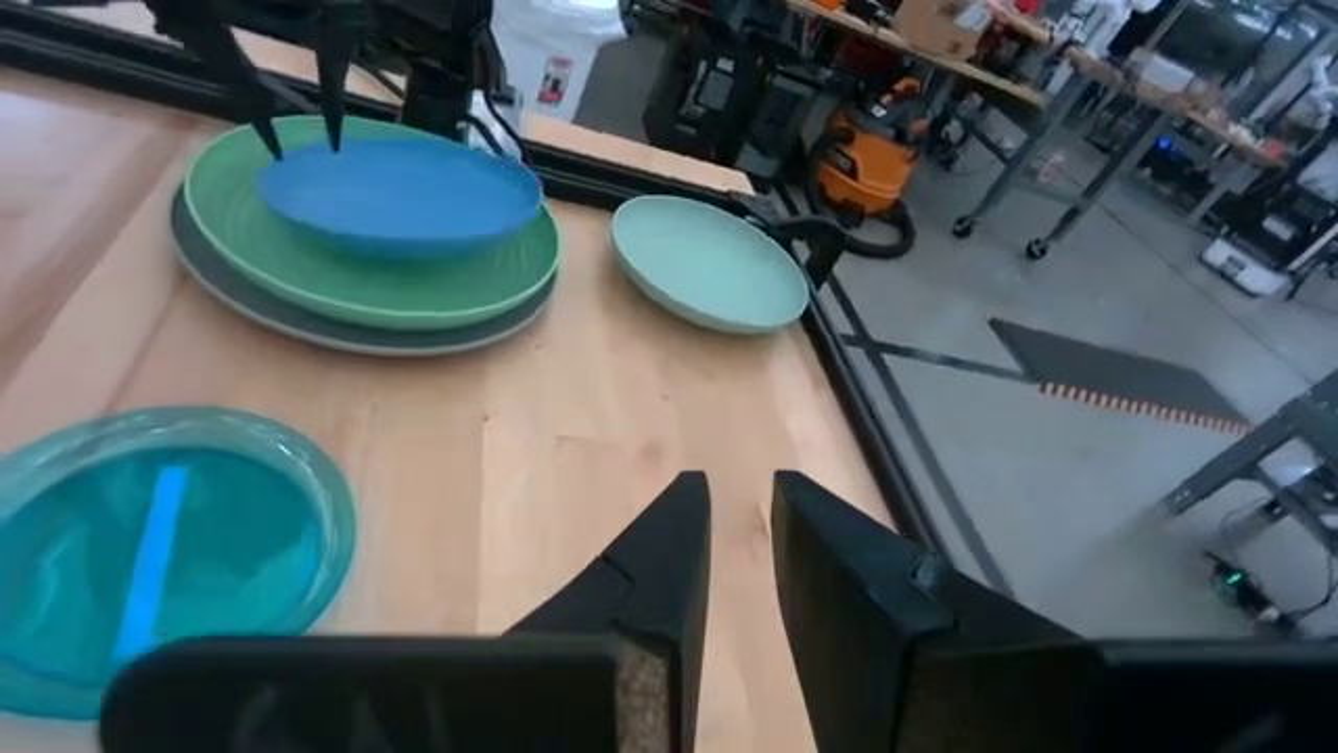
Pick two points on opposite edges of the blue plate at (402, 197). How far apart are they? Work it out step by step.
Physical size: about 19.1 cm
Edges: (262, 197), (540, 197)
Size in the image = 540 - 262 = 278 px
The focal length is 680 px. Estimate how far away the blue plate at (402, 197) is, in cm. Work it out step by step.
Distance = focal length * physical size / size in the image = 680 * 19.1 / 278 = 46.7 cm
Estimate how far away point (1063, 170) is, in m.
3.739
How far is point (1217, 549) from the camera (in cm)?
230.8
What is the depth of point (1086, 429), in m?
2.592
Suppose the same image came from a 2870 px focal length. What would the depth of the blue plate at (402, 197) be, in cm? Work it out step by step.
Distance = focal length * physical size / size in the image = 2870 * 19.1 / 278 = 197.2 cm
